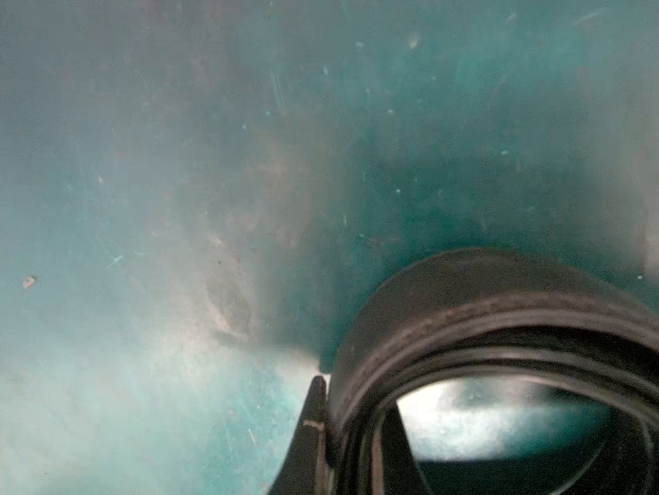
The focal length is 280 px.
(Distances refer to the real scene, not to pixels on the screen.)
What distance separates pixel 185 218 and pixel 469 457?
0.424 ft

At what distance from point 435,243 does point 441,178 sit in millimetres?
18

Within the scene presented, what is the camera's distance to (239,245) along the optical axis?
93mm

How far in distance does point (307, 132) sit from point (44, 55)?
8.3cm

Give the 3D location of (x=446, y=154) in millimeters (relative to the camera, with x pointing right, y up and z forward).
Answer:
(33, 24, 75)

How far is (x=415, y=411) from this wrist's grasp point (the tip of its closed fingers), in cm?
3.0

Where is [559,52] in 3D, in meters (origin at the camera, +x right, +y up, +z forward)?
(0.056, 0.045, 0.065)

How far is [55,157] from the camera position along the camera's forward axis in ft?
0.307

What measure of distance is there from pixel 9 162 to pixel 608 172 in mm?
185

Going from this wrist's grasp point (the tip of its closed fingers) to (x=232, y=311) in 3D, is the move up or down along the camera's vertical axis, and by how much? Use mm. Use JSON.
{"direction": "up", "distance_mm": 27}

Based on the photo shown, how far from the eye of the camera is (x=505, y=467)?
0.333 feet

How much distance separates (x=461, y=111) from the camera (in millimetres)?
72

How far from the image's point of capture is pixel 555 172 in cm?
7.3

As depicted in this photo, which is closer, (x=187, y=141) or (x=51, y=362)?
(x=187, y=141)

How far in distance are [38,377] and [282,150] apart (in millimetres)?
147

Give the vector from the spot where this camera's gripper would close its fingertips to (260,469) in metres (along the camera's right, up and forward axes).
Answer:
(-0.032, -0.041, 0.026)

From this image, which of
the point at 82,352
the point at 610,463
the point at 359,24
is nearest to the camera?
the point at 359,24

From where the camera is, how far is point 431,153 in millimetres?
76

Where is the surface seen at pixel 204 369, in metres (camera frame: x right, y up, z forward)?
(-0.049, -0.045, 0.111)

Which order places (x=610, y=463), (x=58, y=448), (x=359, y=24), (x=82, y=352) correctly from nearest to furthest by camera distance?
1. (x=359, y=24)
2. (x=610, y=463)
3. (x=82, y=352)
4. (x=58, y=448)

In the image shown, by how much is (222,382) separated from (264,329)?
1.21 inches

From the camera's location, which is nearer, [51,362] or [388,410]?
[388,410]

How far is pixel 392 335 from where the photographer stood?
6.8cm

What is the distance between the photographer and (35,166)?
96 millimetres

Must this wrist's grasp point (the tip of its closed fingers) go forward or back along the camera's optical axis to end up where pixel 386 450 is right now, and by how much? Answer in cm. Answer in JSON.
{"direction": "back", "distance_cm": 3.1}

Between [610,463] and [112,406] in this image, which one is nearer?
[610,463]

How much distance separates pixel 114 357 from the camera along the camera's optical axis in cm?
11.6
